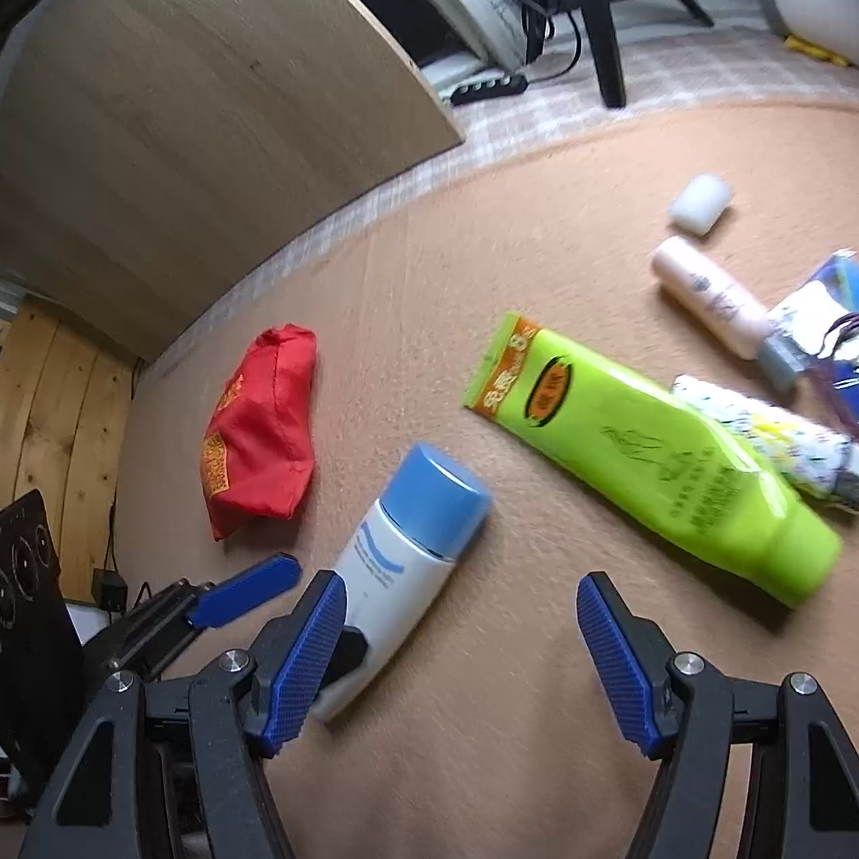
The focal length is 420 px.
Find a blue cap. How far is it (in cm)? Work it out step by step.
Position in the image: (436, 501)
Edge pixels: (394, 474), (477, 529)
Apparent span = √((477 − 394)² + (529 − 474)²) = 100 px
Real span ≈ 3.9 cm
Depth = focal length × real span ÷ apparent span = 420 × 3.9 ÷ 100 = 16.4 cm
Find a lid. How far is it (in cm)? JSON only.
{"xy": [782, 359], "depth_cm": 10.9}
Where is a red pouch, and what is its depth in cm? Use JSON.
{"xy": [258, 452], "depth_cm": 21.2}
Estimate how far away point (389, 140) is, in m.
0.24
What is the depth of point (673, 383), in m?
0.13
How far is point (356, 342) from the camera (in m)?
0.24
